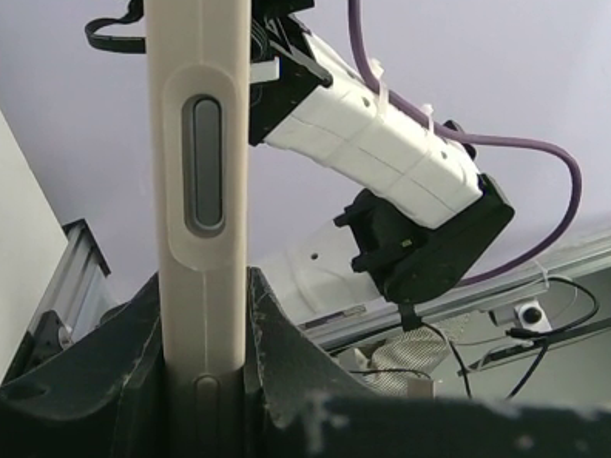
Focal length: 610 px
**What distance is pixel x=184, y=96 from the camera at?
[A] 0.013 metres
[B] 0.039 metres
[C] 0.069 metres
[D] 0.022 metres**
[C] 0.069 metres

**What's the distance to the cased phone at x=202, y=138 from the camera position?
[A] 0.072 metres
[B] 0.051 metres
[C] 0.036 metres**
[A] 0.072 metres

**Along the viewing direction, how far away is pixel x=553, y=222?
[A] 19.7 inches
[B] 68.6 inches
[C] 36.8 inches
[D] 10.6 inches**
[C] 36.8 inches

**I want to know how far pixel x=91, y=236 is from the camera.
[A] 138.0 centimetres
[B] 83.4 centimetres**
[B] 83.4 centimetres

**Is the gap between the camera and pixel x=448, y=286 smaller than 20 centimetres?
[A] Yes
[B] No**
[B] No

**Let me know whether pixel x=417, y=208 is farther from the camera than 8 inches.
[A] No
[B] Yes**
[B] Yes

